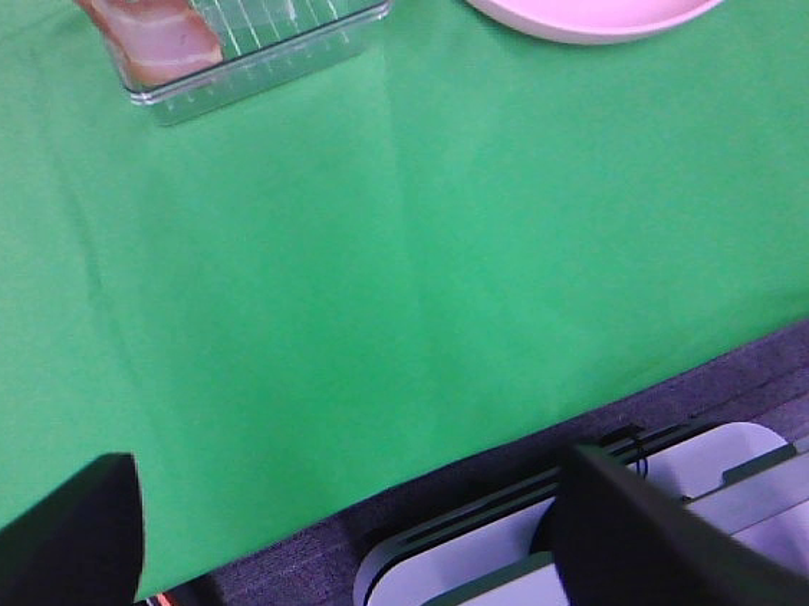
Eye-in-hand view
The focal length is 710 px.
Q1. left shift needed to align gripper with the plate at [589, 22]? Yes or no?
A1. No

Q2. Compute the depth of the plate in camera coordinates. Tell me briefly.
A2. From the lens, the plate is about 37.6 centimetres away.

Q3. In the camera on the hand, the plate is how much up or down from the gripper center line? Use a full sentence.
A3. The up/down offset of the plate from the tool axis, in the tool frame, is 8.2 centimetres up.

